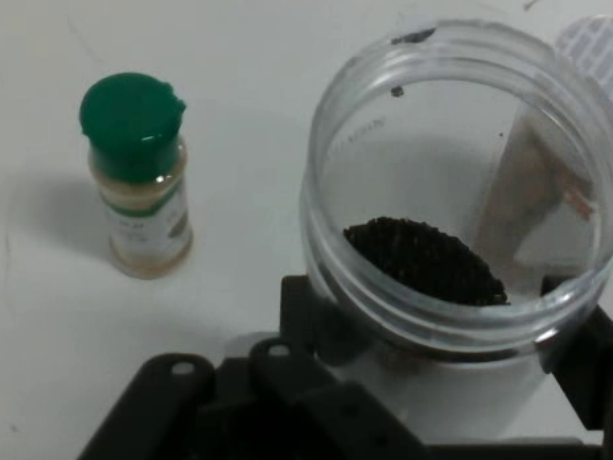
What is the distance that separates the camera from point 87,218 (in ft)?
1.251

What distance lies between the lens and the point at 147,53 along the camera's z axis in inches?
17.03

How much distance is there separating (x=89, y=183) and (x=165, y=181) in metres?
0.096

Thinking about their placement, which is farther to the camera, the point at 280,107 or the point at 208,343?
the point at 280,107

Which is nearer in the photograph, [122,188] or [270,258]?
[122,188]

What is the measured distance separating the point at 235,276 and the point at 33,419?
0.347 ft

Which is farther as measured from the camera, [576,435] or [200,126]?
[200,126]

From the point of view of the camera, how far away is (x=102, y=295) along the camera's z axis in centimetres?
36.3

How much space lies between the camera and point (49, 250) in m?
0.372

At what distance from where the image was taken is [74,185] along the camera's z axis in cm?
39.0

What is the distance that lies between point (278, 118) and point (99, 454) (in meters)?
0.316

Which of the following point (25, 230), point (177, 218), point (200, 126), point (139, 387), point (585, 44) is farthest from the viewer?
point (200, 126)

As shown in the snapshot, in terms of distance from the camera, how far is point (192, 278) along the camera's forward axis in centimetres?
37.1

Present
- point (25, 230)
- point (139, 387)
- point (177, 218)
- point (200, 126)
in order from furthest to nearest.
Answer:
1. point (200, 126)
2. point (25, 230)
3. point (177, 218)
4. point (139, 387)

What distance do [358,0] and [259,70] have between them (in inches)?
3.09

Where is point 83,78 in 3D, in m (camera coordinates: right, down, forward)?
(-0.117, -0.080, 0.421)

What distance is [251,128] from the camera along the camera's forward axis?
41.4cm

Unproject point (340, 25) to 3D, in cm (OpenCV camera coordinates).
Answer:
(1.9, -11.6, 45.3)

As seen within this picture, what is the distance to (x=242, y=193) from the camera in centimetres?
39.5

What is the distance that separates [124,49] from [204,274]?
14.2cm

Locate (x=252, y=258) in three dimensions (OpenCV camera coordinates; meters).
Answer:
(-0.025, 0.014, 0.378)

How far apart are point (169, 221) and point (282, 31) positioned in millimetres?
161

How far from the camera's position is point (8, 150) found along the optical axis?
396 mm
